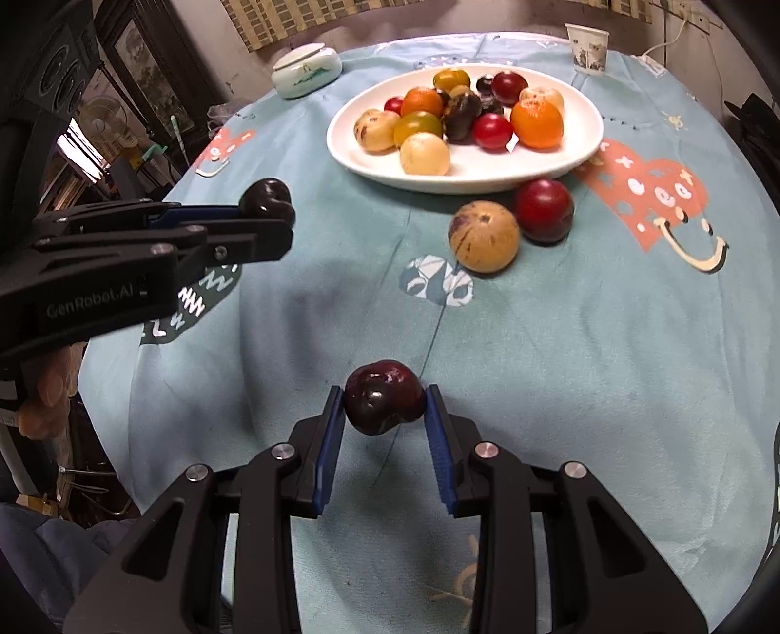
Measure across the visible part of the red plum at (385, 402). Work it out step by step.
Real span ≈ 2.7 cm
Edge pixels: (370, 363), (395, 426)
Span in the image = √((395 − 370)² + (426 − 363)²) = 68 px
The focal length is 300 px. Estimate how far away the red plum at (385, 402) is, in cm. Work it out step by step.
Depth = focal length × real span / span in the image = 300 × 2.7 / 68 = 11.9 cm
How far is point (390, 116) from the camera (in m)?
0.22
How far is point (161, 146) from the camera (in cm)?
123.6
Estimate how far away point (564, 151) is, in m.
0.18
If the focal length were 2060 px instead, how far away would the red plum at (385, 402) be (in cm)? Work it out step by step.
Depth = focal length × real span / span in the image = 2060 × 2.7 / 68 = 81.8 cm
